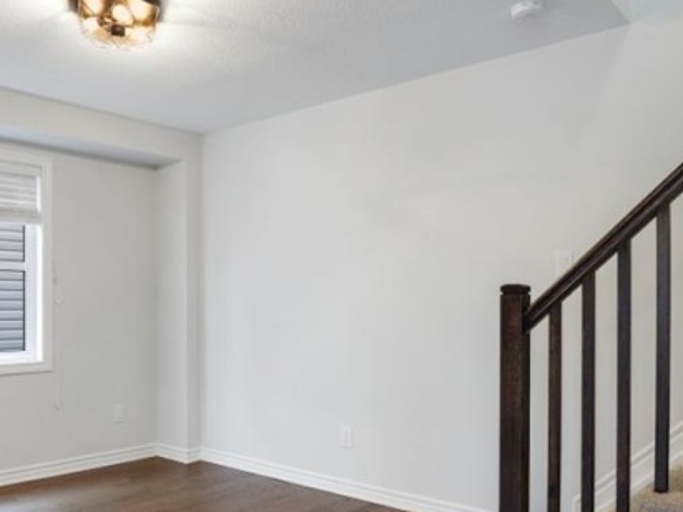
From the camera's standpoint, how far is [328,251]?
421 cm

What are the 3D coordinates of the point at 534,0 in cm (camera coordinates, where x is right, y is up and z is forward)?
(77, 104, 297)

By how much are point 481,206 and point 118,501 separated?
2626 mm

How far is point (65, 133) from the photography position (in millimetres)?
4075

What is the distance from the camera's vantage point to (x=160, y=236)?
197 inches

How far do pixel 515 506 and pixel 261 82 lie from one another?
8.55 feet

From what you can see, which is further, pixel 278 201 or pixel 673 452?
pixel 278 201

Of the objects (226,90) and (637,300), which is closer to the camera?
(637,300)

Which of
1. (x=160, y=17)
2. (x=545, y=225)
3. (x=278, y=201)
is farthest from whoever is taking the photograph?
(x=278, y=201)

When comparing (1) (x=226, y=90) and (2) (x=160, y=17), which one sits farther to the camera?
(1) (x=226, y=90)

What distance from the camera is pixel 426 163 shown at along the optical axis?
385 centimetres

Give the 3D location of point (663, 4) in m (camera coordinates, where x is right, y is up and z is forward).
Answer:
(1.36, 1.07, 3.16)

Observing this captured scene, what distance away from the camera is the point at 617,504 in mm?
2149

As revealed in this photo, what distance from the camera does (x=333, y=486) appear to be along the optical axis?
4057 millimetres

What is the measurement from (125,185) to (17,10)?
2.12 meters

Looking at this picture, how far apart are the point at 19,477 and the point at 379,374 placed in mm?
2424

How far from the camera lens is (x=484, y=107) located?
12.0 feet

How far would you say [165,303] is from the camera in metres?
4.97

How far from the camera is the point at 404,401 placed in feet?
12.5

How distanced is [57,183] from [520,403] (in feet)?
11.2

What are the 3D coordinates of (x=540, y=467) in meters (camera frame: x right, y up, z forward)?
(0.95, -1.04, 3.34)

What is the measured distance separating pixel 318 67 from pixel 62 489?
2941mm

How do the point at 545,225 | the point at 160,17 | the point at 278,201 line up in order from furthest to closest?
the point at 278,201, the point at 545,225, the point at 160,17
